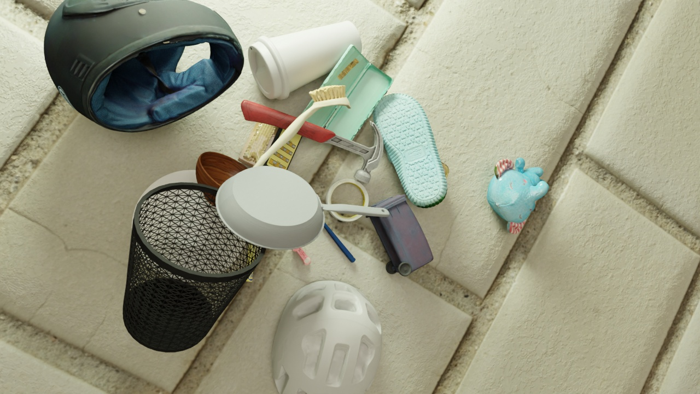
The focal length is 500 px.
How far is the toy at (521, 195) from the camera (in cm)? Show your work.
Edges: (540, 167), (503, 220)
Physical size parallel to the image plane ≈ 15.0 cm
Apparent size = √((540 − 503)² + (220 − 167)²) = 65 px
Distance = focal length × physical size ÷ apparent size = 500 × 15.0 ÷ 65 = 115.4 cm
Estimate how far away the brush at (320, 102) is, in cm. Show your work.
Edges: (252, 167), (349, 101)
Physical size parallel to the image plane ≈ 23.1 cm
Apparent size = √((349 − 252)² + (167 − 101)²) = 117 px
Distance = focal length × physical size ÷ apparent size = 500 × 23.1 ÷ 117 = 98.7 cm
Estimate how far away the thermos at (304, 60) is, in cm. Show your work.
Edges: (250, 68), (362, 48)
Physical size parallel to the image plane ≈ 23.8 cm
Apparent size = √((362 − 250)² + (68 − 48)²) = 114 px
Distance = focal length × physical size ÷ apparent size = 500 × 23.8 ÷ 114 = 104.4 cm
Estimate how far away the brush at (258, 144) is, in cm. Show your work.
Edges: (268, 124), (247, 166)
Physical size parallel to the image plane ≈ 9.9 cm
Apparent size = √((268 − 247)² + (166 − 124)²) = 47 px
Distance = focal length × physical size ÷ apparent size = 500 × 9.9 ÷ 47 = 105.3 cm
